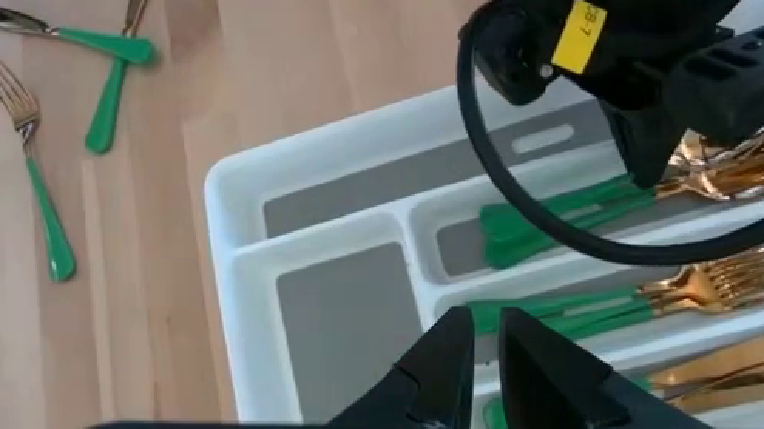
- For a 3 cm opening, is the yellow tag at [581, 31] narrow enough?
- Yes.
